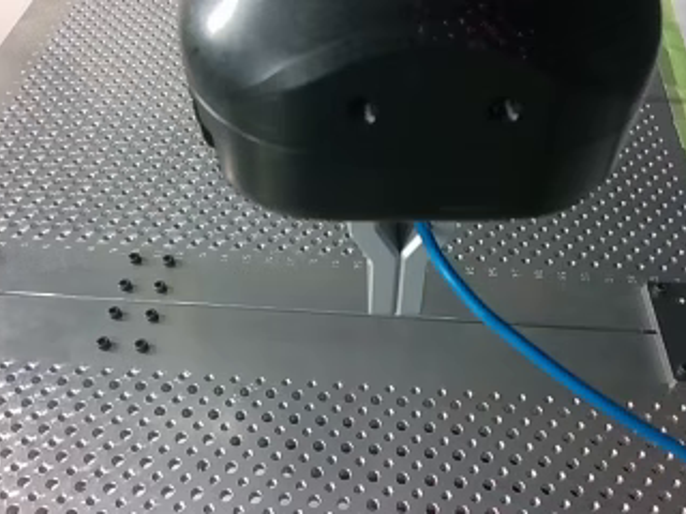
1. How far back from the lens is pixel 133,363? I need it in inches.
Approx. 20.0 in.
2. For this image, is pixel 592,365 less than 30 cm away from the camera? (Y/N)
N.
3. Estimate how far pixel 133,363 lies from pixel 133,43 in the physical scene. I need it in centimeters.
Approx. 46.5 cm.
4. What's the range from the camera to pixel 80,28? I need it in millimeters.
Approx. 829 mm.
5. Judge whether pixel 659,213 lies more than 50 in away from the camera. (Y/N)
N.
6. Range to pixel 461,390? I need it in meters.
Approx. 0.495 m.
